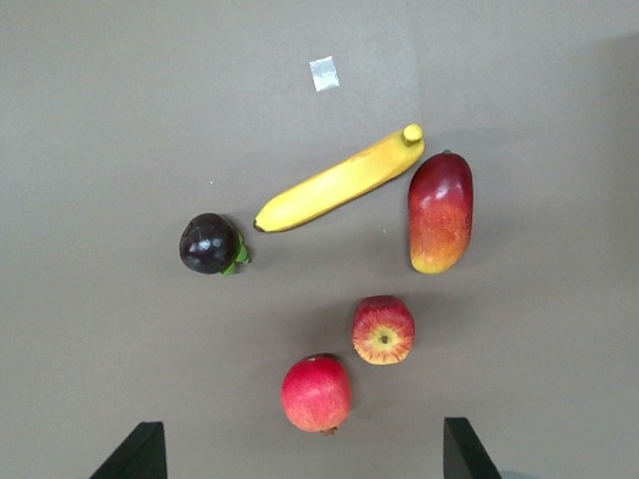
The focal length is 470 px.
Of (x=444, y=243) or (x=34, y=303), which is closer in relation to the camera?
(x=444, y=243)

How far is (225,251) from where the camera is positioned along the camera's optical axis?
478 mm

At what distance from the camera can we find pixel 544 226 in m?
0.488

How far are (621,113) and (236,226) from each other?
41.1 cm

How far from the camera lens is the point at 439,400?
1.772 feet

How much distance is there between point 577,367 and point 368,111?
369 millimetres

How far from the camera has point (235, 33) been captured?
0.479 metres

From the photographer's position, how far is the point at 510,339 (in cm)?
51.7

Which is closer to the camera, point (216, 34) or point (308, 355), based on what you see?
point (216, 34)

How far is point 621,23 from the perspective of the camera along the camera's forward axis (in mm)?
444

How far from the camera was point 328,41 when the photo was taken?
472 millimetres

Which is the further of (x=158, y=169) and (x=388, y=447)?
(x=388, y=447)

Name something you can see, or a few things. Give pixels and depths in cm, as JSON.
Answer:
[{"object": "streaked apple", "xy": [382, 331], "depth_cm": 46.1}, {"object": "dark purple round fruit", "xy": [209, 243], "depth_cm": 46.9}, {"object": "red pomegranate", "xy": [318, 394], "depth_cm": 48.0}, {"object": "dark-red mango", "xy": [442, 210], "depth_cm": 43.9}, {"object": "yellow banana-like fruit", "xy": [340, 181], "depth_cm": 46.2}]

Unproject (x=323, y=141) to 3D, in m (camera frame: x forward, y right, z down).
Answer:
(0.493, 0.004, -0.101)

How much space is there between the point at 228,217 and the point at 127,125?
0.142 m

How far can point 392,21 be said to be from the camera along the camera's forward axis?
1.519 ft

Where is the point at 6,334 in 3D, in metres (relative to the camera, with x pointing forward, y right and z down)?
(0.571, -0.374, 0.115)

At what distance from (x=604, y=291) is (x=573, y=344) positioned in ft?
0.223
